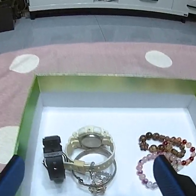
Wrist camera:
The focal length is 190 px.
From the camera's point of view, is the black watch at pixel (53, 159) or the cream watch at pixel (90, 144) farther away?
the cream watch
Give me the depth of point (36, 44).
51.5 in
So how far is the cream watch at pixel (90, 144) from point (112, 160)?
1.6 in
What's the camera's distance to point (162, 79)?
11.0 in
